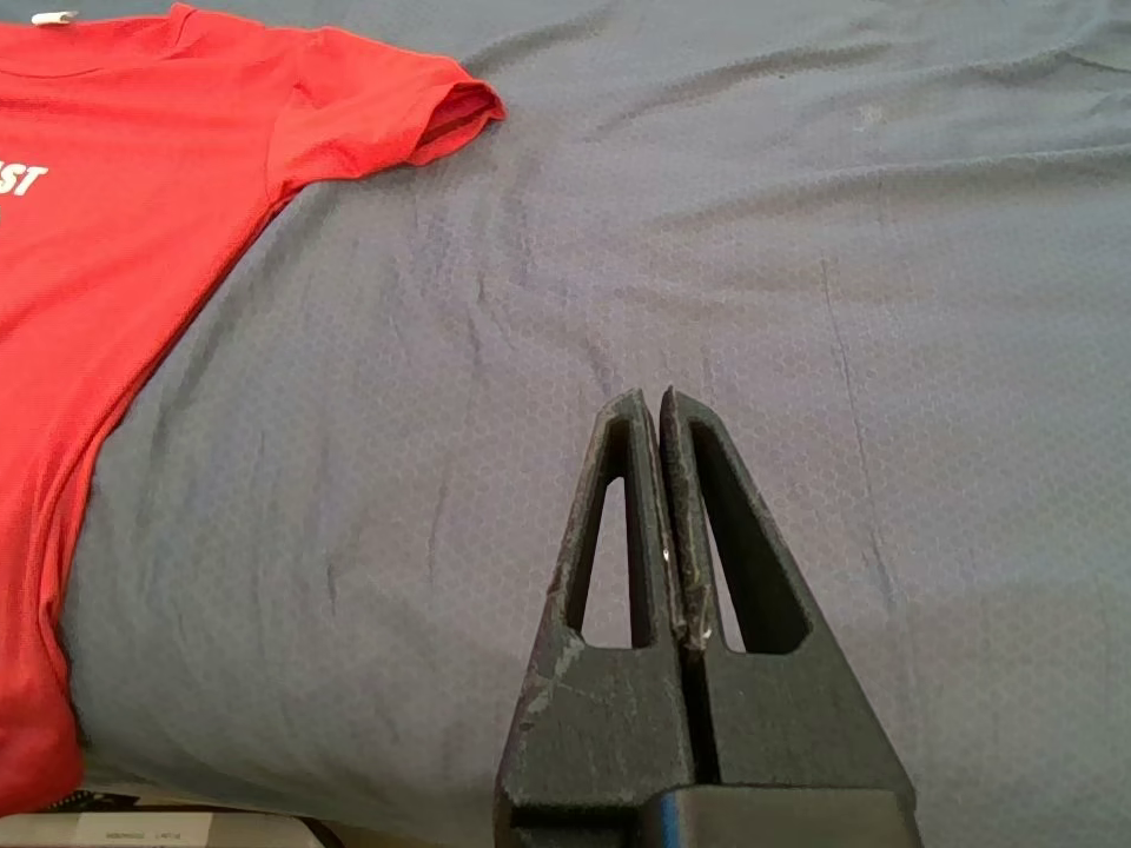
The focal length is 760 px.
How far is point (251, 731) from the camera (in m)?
0.32
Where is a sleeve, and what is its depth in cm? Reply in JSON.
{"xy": [389, 107], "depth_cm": 45.5}
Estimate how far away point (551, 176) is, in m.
0.45
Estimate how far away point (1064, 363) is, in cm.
35.7
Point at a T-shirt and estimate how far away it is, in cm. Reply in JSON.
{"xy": [70, 160], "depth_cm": 46.8}
